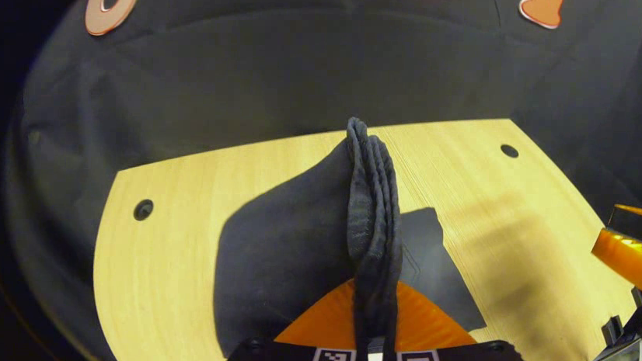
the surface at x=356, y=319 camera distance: 10 cm
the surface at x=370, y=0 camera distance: 30 cm
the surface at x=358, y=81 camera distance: 44 cm
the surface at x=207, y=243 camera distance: 34 cm
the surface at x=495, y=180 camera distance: 39 cm
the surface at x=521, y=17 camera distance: 29 cm
